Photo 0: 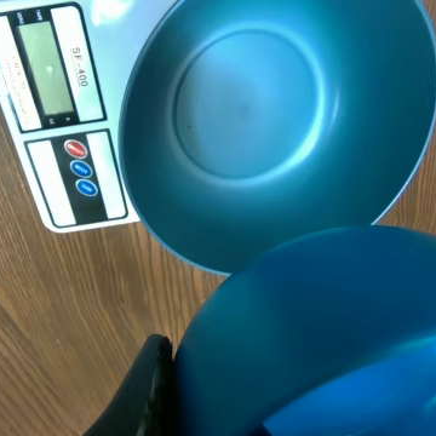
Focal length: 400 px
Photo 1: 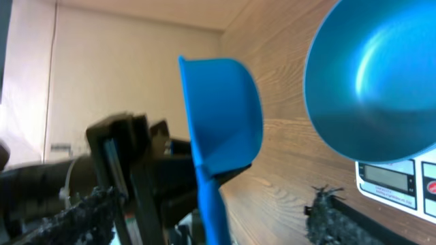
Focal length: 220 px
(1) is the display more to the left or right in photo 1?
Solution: right
